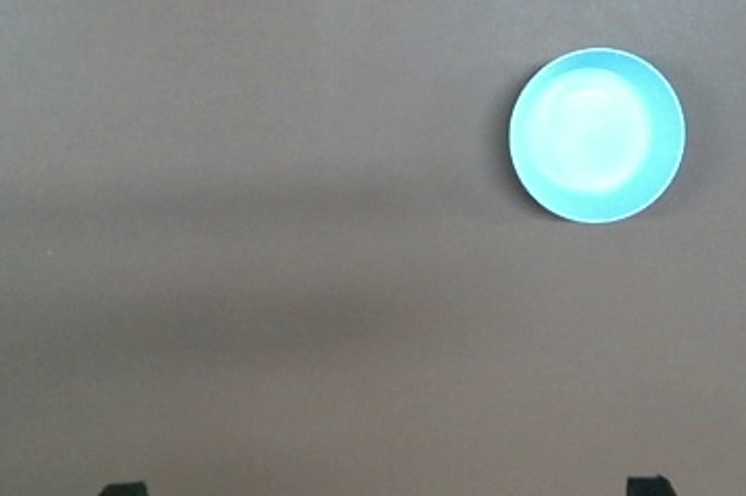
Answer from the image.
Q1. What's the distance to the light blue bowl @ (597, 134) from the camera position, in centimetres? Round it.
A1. About 59 centimetres.

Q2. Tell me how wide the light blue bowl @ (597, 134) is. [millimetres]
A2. Approximately 123 millimetres.

